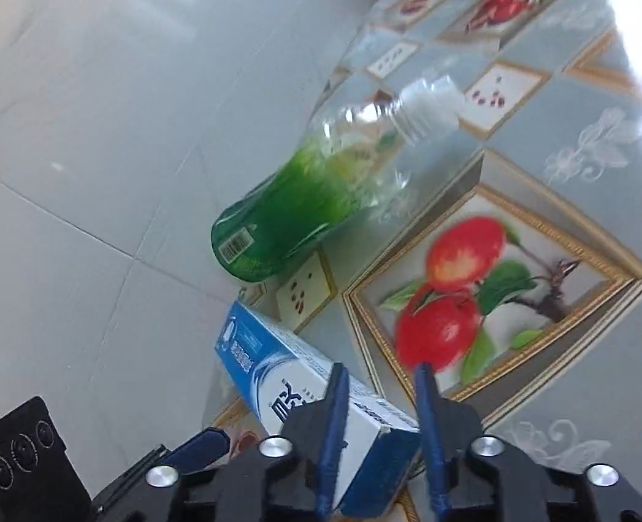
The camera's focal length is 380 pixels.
Operator: I need to know if the spot at pixel (476, 90) is closer than 60 centimetres to the camera.
Robot: yes
Operator: Distance between the spot at pixel (189, 299) and the spot at pixel (569, 120) please
Tell me briefly.
Robot: About 39.4 centimetres.
Operator: nearer the camera? the spot at pixel (189, 299) or the spot at pixel (584, 420)
Answer in a sentence.
Robot: The closer one is the spot at pixel (584, 420).
Operator: Need depth of the spot at pixel (522, 480) from the camera. Tell me briefly.
Robot: About 5.8 centimetres.
Operator: Depth of the spot at pixel (593, 278) from the viewer? Answer in a sentence.
Robot: I'd estimate 11.9 centimetres.
